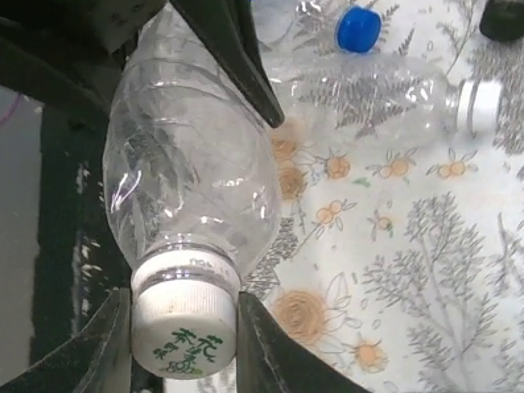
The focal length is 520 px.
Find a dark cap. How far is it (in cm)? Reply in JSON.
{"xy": [511, 9], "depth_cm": 32.4}
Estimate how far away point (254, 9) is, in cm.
41.1
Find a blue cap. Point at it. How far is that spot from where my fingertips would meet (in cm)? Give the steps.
Where the fingertips would meet: pixel (188, 306), depth ≈ 14.9 cm
Blue cap: pixel (358, 32), depth ≈ 36.7 cm
Ahead = object depth - fingertip depth = 36.7 - 14.9 = 21.8 cm
Right of the fingertips ≈ 11.9 cm
Down from the fingertips ≈ -16.7 cm
Total distance = sqrt(ahead^2 + right^2 + down^2) = sqrt(21.8^2 + 11.9^2 + (-16.7)^2) = 29.9 cm
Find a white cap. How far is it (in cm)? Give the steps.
Position in the image: (478, 108)
Opposite edges: (475, 134), (482, 81)
Size in the image = sqrt((482 - 475)^2 + (134 - 81)^2) = 53 px
Physical size ≈ 3.1 cm
Distance from the camera = focal length * physical size / size in the image = 520 * 3.1 / 53 = 30.4 cm
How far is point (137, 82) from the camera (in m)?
0.195
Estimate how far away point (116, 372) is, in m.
0.094
